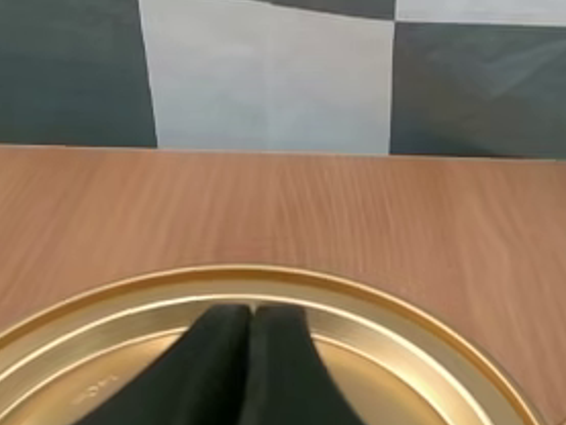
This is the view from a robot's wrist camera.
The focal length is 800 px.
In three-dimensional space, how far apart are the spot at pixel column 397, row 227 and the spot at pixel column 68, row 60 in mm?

240 millimetres.

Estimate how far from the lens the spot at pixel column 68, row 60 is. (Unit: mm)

503 millimetres.

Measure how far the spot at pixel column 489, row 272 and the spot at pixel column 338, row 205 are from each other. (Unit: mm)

89 millimetres.

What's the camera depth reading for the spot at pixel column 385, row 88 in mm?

457 millimetres.

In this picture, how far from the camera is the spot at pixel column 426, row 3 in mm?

434 millimetres.

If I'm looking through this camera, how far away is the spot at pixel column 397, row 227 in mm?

401 millimetres.

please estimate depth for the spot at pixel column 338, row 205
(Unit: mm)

418 millimetres.

